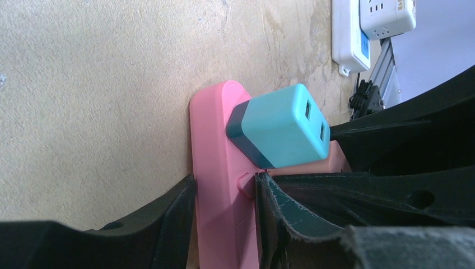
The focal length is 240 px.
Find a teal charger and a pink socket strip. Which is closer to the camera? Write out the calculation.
Teal charger: at (280, 126), depth: about 11.6 cm
Pink socket strip: at (216, 145), depth: about 13.9 cm
Comparison: 11.6 < 13.9
Closer to the camera: teal charger
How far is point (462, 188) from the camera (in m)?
0.088
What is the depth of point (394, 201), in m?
0.102
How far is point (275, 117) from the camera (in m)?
0.116
